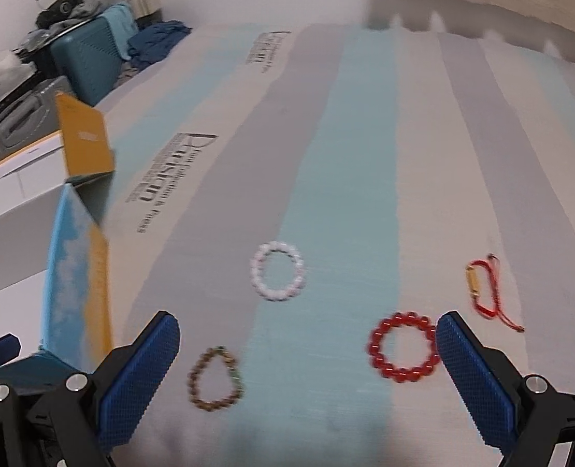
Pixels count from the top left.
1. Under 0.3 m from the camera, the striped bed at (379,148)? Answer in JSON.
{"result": false}
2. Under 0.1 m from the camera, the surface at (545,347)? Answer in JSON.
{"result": false}
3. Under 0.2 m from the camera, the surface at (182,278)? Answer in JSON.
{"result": false}
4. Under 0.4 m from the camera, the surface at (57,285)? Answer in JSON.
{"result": true}
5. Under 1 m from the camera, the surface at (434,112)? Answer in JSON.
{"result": true}
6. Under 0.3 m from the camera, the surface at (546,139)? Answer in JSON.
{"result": false}
